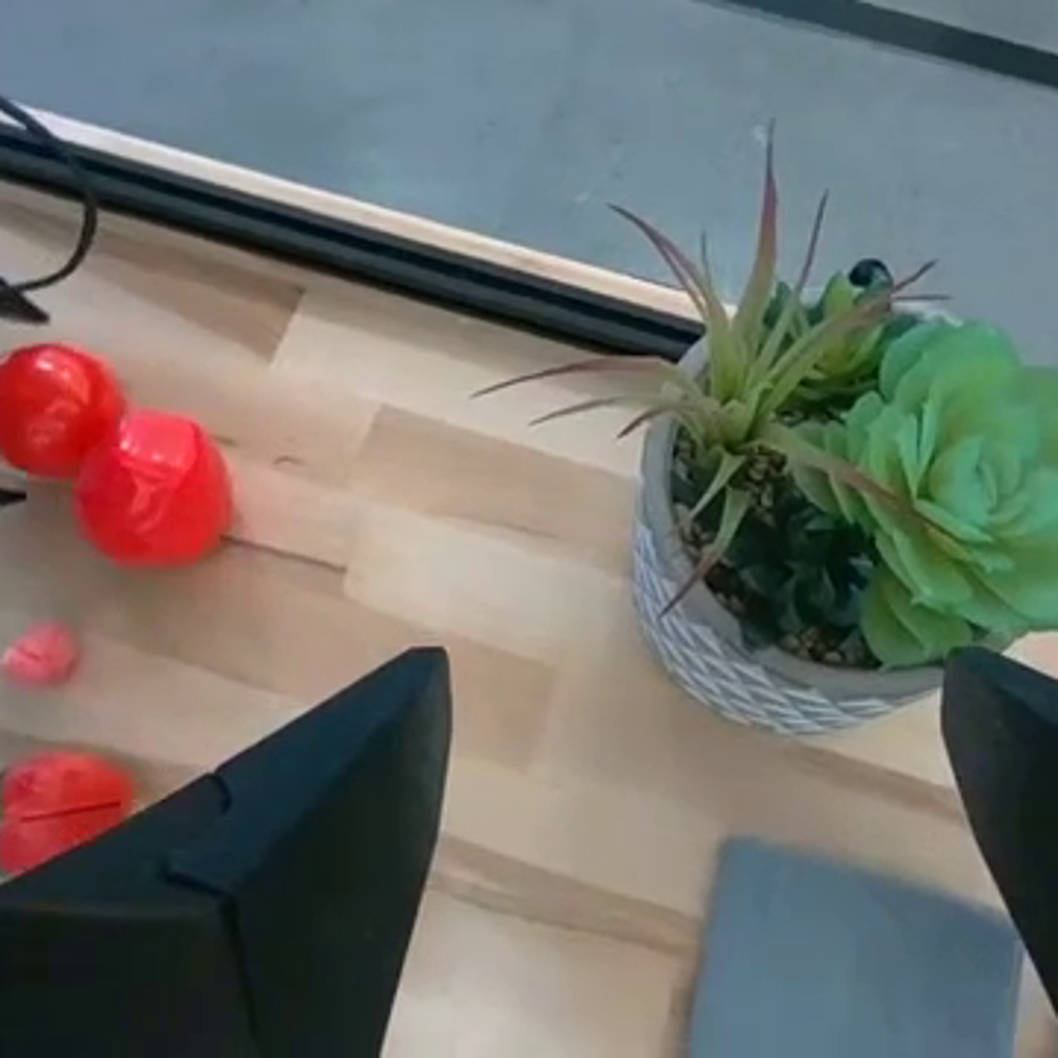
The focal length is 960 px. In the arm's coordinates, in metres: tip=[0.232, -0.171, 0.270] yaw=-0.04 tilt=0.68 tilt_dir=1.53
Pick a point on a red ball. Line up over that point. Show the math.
Red ball: pixel (151, 483)
Where the gripper would land: (655, 800)
Error right in the image ≈ -0.189 m
Error up in the image ≈ 0.110 m
Image right, in the arm's axes = (cos(yaw), sin(yaw)) = (cos(-0.04), sin(-0.04)) = (0.999, -0.040)
Image up, in the arm's axes = (-sin(yaw), cos(yaw)) = (0.040, 0.999)
Move = error right * image right + error up * image up = -0.189 * (0.999, -0.040) + 0.110 * (0.040, 0.999) = (-0.184, 0.117) m
New position = tip + move = (0.232, -0.171) + (-0.184, 0.117) = (0.048, -0.054) m
Length of the move = sqrt((-0.184)^2 + 0.117^2) = 0.218 m
Lined up already (within 0.02 m)? 0.218 >= 0.02, so no
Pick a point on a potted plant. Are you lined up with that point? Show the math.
Potted plant: pixel (889, 471)
Where the gripper would land: (655, 800)
Error right in the image ≈ 0.057 m
Error up in the image ≈ 0.076 m
Image right, in the arm's axes = (cos(yaw), sin(yaw)) = (cos(-0.04), sin(-0.04)) = (0.999, -0.040)
Image up, in the arm's axes = (-sin(yaw), cos(yaw)) = (0.040, 0.999)
Move = error right * image right + error up * image up = 0.057 * (0.999, -0.040) + 0.076 * (0.040, 0.999) = (0.060, 0.074) m
New position = tip + move = (0.232, -0.171) + (0.060, 0.074) = (0.292, -0.097) m
Length of the move = sqrt(0.060^2 + 0.074^2) = 0.095 m
Lined up (within 0.02 m)? 0.095 >= 0.02, so no
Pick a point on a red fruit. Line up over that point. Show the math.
Red fruit: pixel (45, 395)
Where the gripper would land: (655, 800)
Error right in the image ≈ -0.236 m
Error up in the image ≈ 0.146 m
Image right, in the arm's axes = (cos(yaw), sin(yaw)) = (cos(-0.04), sin(-0.04)) = (0.999, -0.040)
Image up, in the arm's axes = (-sin(yaw), cos(yaw)) = (0.040, 0.999)
Move = error right * image right + error up * image up = -0.236 * (0.999, -0.040) + 0.146 * (0.040, 0.999) = (-0.230, 0.155) m
New position = tip + move = (0.232, -0.171) + (-0.230, 0.155) = (0.002, -0.016) m
Length of the move = sqrt((-0.230)^2 + 0.155^2) = 0.277 m
Lined up already (within 0.02 m)? 0.277 >= 0.02, so no
